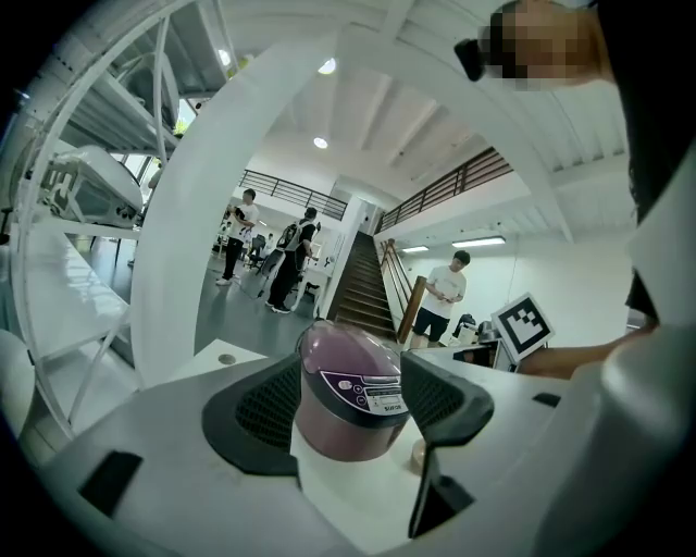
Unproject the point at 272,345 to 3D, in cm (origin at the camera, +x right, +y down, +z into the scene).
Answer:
(-80.8, 70.9, 149.5)

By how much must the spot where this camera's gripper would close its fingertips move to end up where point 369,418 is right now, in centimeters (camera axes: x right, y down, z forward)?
(1.8, 16.0, 8.9)

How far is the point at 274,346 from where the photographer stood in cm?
148.5

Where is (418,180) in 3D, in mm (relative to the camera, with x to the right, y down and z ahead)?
(3025, -4389, 6588)

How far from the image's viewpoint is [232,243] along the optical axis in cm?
251.3

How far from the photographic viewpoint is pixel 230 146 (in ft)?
1.501

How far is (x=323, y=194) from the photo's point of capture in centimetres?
636.8

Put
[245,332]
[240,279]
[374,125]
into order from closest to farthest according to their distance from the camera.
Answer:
1. [245,332]
2. [240,279]
3. [374,125]

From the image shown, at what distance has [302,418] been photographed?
0.255 meters

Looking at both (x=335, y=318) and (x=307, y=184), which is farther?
(x=307, y=184)

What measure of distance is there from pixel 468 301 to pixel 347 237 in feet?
9.090

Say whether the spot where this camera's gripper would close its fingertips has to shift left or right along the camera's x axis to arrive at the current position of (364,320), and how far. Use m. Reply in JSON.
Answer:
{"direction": "right", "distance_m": 0.227}

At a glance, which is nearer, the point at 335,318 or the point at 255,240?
the point at 335,318

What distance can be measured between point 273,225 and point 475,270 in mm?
7012

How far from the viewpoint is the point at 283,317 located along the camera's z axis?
2241mm

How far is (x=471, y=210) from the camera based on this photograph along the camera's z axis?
2.084 meters

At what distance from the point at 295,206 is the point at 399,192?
4650mm

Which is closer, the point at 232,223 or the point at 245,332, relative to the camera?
the point at 245,332

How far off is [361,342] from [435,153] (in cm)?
728.3

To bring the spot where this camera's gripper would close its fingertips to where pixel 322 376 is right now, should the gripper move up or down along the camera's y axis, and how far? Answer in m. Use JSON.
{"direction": "down", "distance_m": 0.114}

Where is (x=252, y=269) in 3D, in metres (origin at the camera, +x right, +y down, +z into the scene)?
(-3.140, -0.205, 4.726)

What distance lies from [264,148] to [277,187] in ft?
6.222

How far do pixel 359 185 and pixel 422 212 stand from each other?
440.4 centimetres

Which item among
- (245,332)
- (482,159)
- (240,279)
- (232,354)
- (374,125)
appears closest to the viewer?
(232,354)

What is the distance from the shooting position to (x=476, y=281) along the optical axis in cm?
291.3

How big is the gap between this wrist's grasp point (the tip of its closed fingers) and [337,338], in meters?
0.266

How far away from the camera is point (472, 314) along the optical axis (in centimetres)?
277.1
